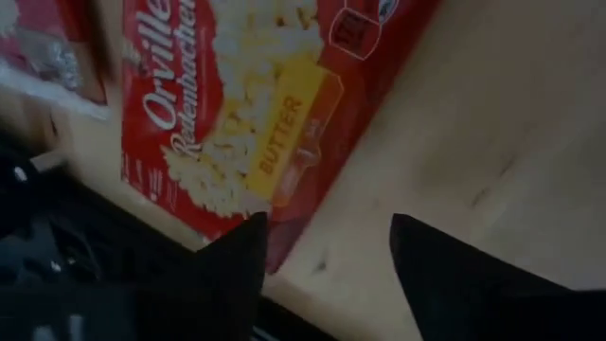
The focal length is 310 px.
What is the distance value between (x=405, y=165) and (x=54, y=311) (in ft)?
0.369

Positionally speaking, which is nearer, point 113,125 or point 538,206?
point 538,206

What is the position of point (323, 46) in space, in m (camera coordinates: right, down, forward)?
(0.006, -0.040, 0.096)

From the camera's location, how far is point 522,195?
11.0 cm

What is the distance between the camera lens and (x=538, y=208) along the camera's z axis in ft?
0.361

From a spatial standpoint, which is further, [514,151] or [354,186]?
[354,186]

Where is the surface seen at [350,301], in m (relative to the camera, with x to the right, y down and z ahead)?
(0.027, 0.075, 0.180)

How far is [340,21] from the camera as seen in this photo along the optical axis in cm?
9.1

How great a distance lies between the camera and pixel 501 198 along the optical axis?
11.3 cm

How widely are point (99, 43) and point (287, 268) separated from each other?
158 millimetres

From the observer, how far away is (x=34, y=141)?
0.750 ft

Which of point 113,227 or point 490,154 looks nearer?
point 490,154

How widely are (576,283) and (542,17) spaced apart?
0.335 ft

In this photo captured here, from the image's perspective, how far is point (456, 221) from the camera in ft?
0.412

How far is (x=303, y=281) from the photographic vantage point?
0.615 feet

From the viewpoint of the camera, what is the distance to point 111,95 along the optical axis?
0.554ft

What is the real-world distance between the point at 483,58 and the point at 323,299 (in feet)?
0.506

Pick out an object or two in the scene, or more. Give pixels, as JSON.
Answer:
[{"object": "popcorn bag", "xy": [237, 113]}]
